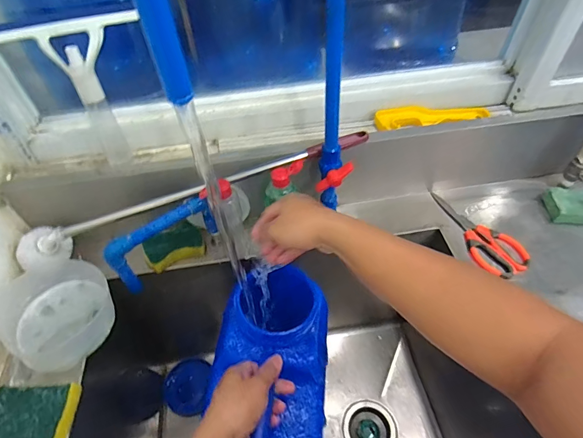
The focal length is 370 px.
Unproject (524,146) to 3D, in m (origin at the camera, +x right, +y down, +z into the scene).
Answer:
(0.440, -0.137, 0.695)

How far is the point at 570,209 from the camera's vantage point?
2.182 feet

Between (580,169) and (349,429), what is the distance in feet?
2.251

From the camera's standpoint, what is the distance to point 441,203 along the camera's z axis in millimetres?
698

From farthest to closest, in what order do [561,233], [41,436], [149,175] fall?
1. [561,233]
2. [149,175]
3. [41,436]

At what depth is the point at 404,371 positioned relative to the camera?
33.93 inches

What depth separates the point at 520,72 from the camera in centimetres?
66.2

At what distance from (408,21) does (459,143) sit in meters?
0.265

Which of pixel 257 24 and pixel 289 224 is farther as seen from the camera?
pixel 257 24

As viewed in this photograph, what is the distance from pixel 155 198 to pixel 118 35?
0.287 metres

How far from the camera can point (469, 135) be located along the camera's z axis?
2.430 ft

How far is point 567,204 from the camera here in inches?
26.24

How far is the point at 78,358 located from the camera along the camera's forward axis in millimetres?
524

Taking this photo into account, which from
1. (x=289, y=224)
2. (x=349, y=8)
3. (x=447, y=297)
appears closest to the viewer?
(x=447, y=297)

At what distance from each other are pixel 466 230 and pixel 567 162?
0.220m

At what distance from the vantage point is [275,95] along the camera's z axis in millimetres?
662

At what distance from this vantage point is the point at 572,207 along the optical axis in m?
0.665

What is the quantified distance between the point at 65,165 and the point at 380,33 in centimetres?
65.9

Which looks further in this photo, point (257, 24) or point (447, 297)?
point (257, 24)

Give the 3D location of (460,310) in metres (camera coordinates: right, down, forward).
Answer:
(0.141, 0.076, 0.305)

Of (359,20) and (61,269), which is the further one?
(359,20)

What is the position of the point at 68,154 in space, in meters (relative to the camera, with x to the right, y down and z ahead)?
(-0.393, -0.114, 0.646)

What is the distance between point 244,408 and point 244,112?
1.537ft
